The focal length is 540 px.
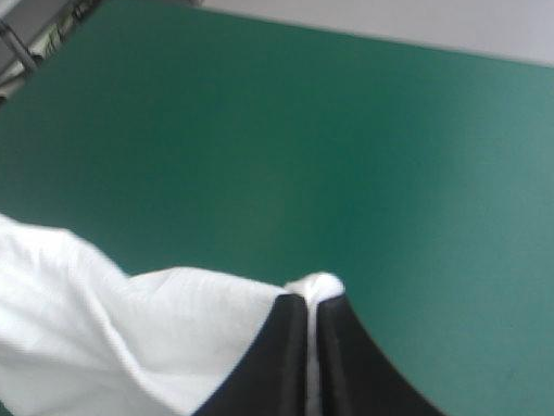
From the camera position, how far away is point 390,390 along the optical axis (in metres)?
0.080

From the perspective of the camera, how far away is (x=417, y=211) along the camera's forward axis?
0.596m

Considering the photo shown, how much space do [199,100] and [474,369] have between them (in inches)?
20.14

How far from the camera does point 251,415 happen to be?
0.074 m

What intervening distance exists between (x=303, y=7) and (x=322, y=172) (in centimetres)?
166.3

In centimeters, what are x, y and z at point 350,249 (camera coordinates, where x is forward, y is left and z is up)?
(58.8, -8.1, -4.5)

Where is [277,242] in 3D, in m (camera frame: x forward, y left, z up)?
(0.613, -0.001, -0.040)

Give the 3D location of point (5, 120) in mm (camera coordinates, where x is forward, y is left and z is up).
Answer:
(847, 415, 136)

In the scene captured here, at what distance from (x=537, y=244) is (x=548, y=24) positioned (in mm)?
1544

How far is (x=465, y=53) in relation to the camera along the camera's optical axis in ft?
2.368

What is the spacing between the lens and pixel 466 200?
59.0 cm

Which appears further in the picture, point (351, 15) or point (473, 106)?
point (351, 15)

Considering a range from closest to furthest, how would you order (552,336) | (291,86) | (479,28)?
(552,336) → (291,86) → (479,28)

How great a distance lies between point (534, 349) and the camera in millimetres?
490

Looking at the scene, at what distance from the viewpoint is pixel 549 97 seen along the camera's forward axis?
649 mm

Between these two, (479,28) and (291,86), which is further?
(479,28)

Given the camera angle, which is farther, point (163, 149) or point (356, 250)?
point (163, 149)

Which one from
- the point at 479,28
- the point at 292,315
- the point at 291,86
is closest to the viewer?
the point at 292,315

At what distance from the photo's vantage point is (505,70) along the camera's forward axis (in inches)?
27.16

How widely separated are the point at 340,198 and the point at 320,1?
171.2cm

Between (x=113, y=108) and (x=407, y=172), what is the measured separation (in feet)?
1.476

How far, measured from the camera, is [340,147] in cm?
67.4
